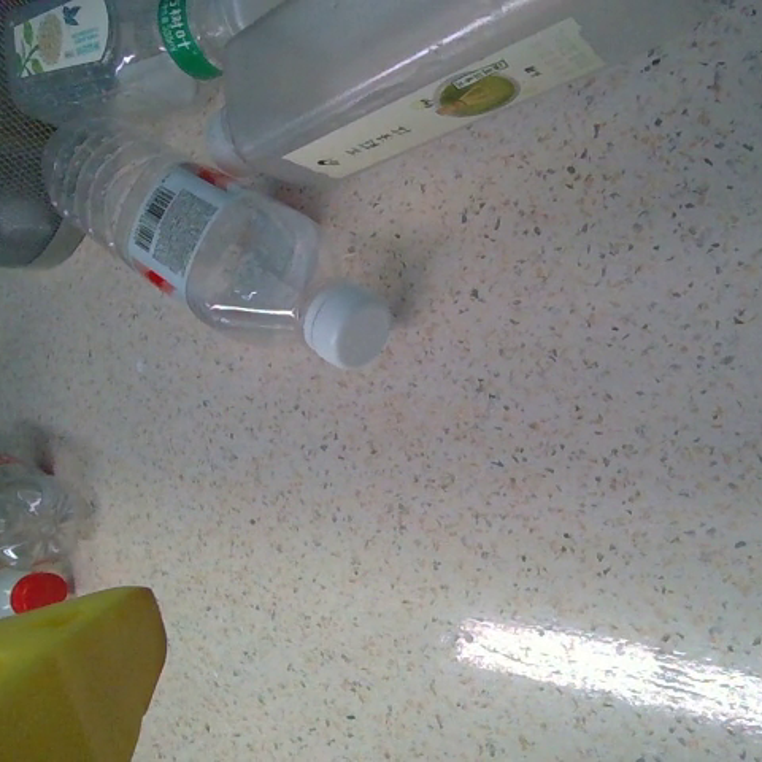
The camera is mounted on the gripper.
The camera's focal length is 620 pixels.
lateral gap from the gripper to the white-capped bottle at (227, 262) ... 94 mm left
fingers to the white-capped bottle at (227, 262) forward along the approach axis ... 175 mm
